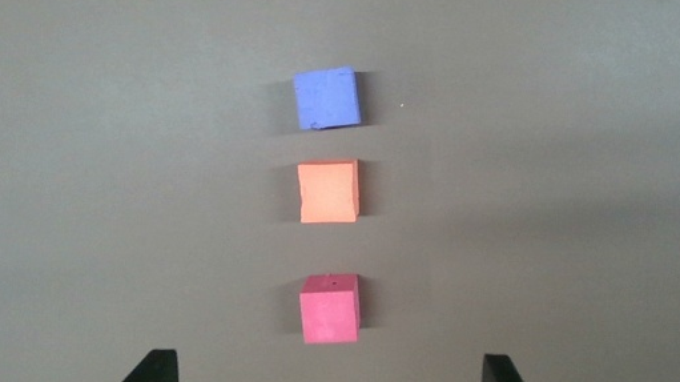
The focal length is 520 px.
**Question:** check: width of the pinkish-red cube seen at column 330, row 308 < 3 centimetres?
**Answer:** nope

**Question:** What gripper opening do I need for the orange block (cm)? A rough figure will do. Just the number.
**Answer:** 6

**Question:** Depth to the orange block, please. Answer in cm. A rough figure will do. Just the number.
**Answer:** 55

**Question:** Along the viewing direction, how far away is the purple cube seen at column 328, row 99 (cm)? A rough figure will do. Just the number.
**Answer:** 53

